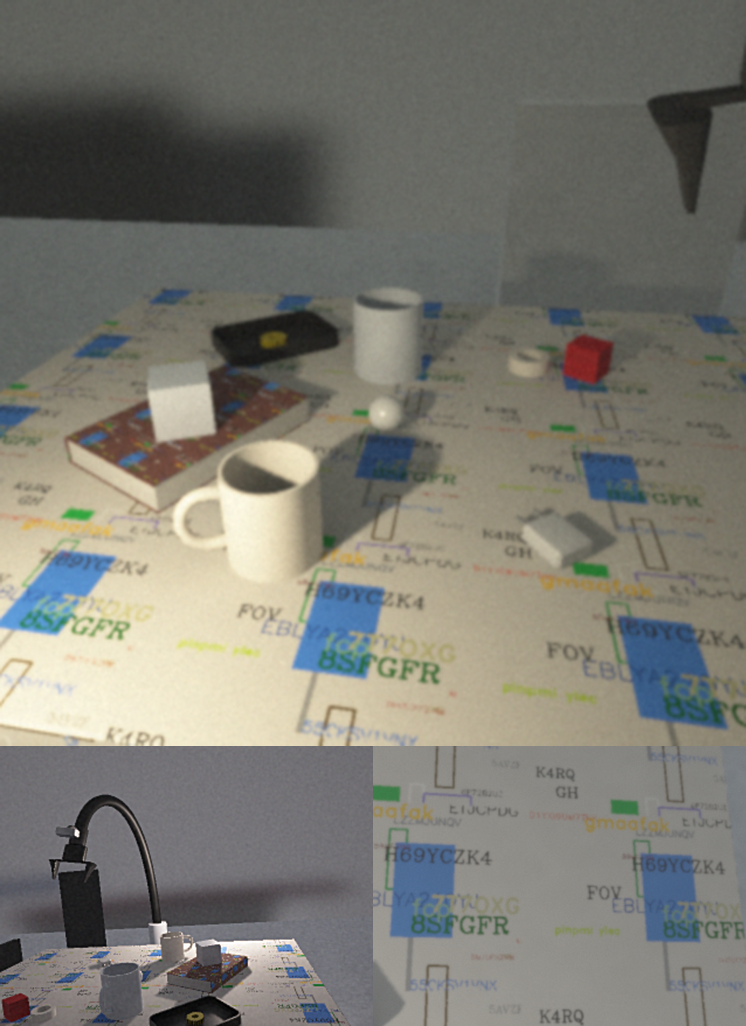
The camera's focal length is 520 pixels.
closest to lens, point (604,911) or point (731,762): Point (604,911)
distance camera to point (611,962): 452 millimeters
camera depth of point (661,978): 459 millimeters
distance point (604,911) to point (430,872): 155 millimeters
